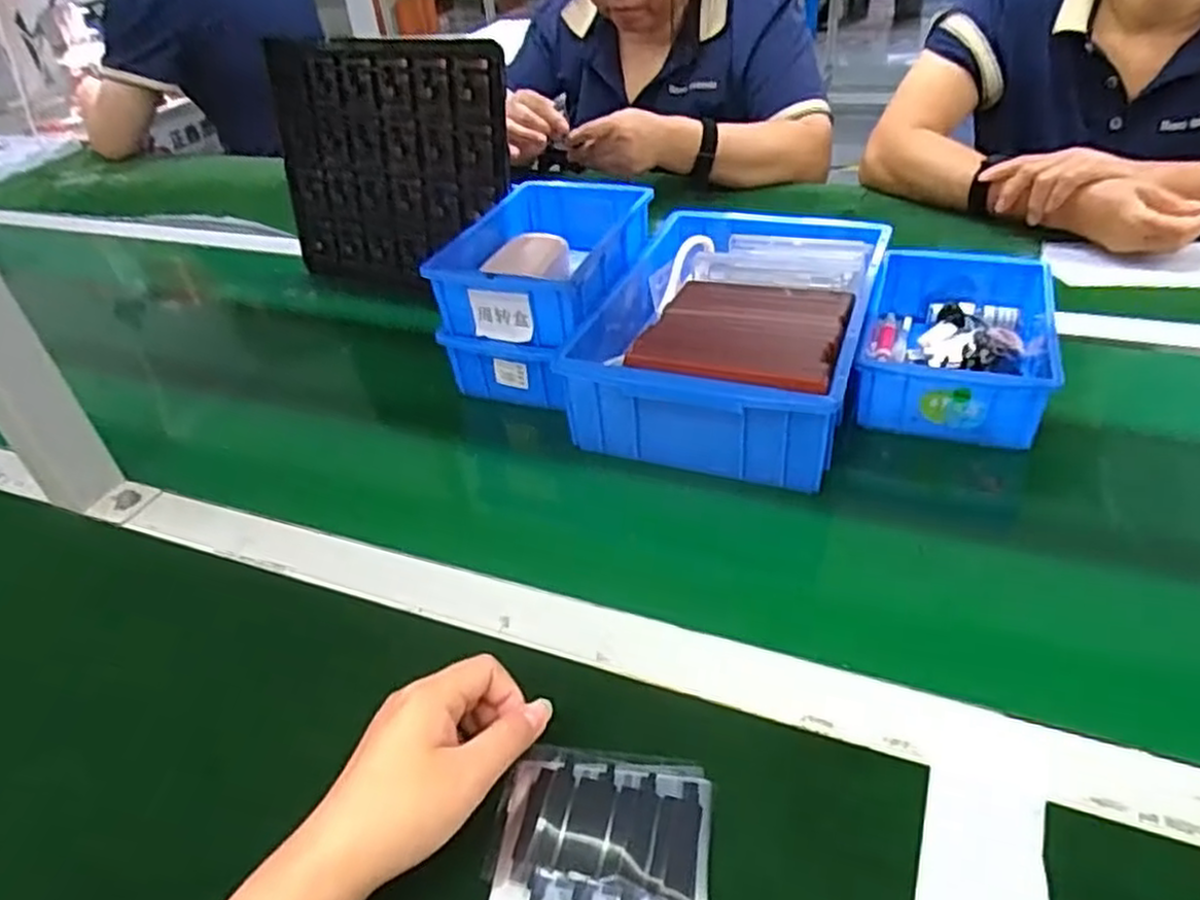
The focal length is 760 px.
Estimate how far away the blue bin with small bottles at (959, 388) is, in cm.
62.1
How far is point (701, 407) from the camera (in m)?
0.601
